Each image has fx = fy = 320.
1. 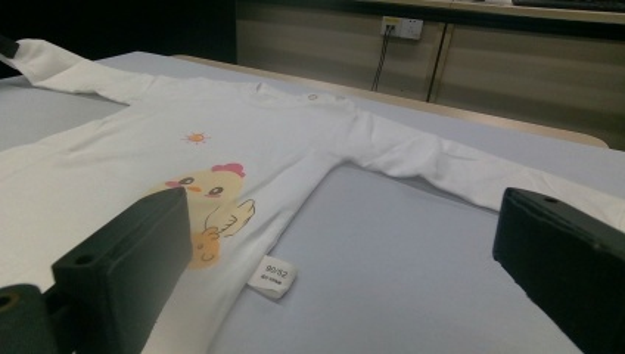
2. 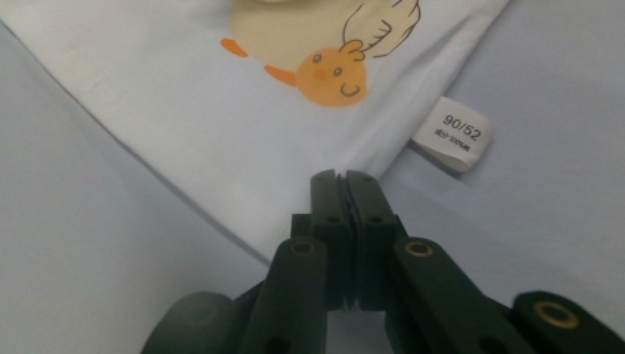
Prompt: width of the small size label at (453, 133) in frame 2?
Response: The estimated width of the small size label at (453, 133) in frame 2 is 23mm.

